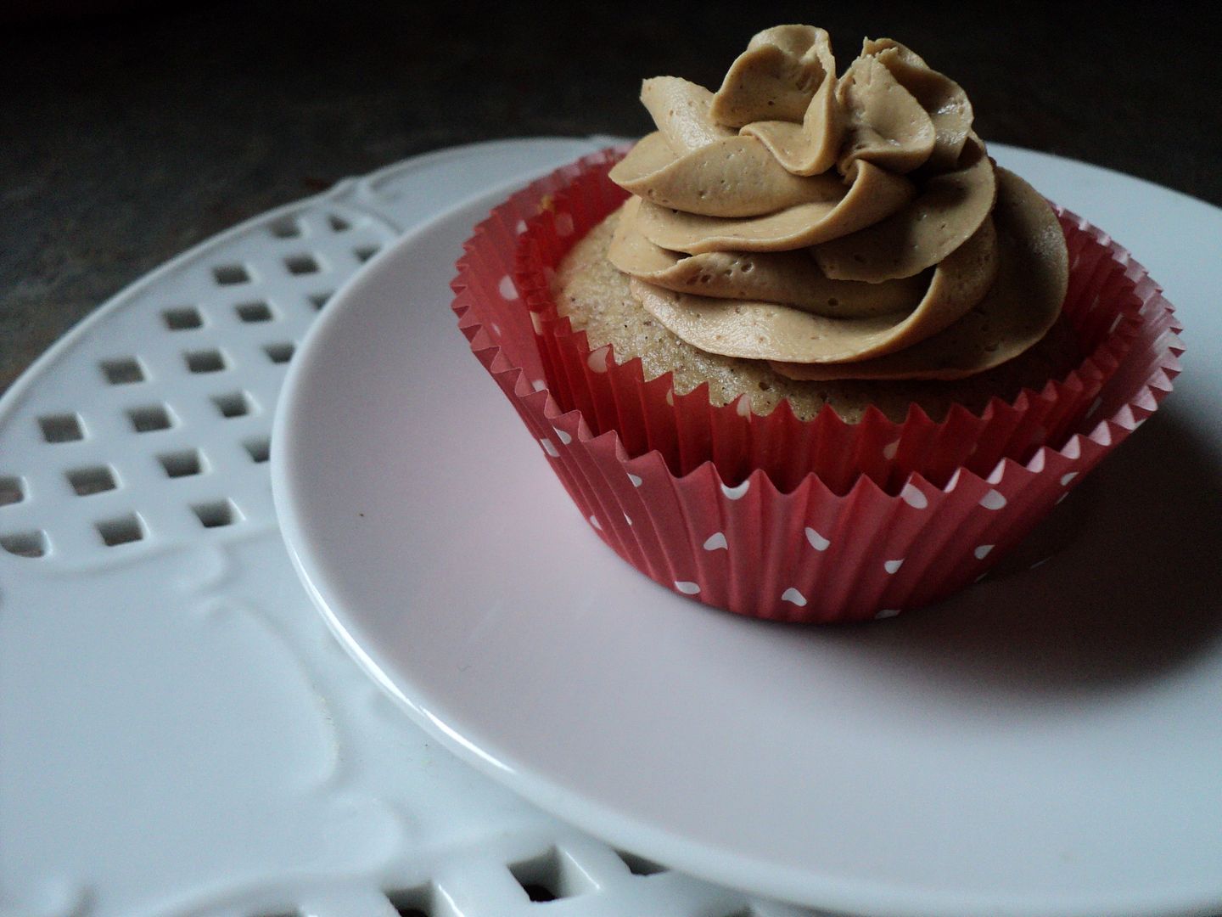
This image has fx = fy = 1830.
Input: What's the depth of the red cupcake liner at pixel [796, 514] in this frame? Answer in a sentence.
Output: The camera depth at the red cupcake liner at pixel [796, 514] is 18 cm.
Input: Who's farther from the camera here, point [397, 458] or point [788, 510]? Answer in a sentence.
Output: Checking point [397, 458] against point [788, 510], the farther from the camera turns out to be point [397, 458].
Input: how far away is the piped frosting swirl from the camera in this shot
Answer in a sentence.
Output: The piped frosting swirl is at a depth of 18 cm.
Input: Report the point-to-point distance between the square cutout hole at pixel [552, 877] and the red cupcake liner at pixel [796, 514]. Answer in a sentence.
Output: The 3D distance between the square cutout hole at pixel [552, 877] and the red cupcake liner at pixel [796, 514] comes to 4 cm.
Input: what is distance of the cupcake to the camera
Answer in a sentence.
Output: As far as I can tell, the cupcake is 18 cm from the camera.
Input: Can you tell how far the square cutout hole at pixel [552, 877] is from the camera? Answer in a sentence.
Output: The camera depth at the square cutout hole at pixel [552, 877] is 18 cm.
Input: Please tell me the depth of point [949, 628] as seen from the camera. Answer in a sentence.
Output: In this image, the depth of point [949, 628] is roughly 19 cm.
